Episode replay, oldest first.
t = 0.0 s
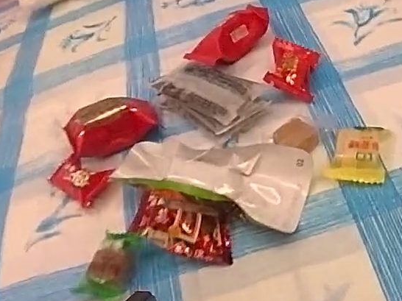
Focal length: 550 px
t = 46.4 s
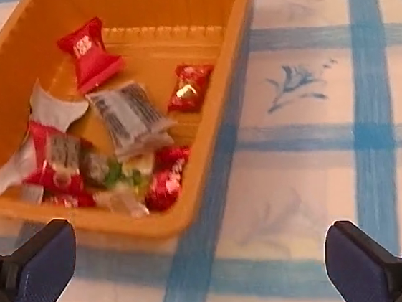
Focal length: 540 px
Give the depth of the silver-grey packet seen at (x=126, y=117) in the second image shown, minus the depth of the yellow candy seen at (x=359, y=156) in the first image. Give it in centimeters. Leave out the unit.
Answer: 9.5
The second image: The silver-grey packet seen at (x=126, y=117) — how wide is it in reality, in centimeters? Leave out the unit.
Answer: 4.0
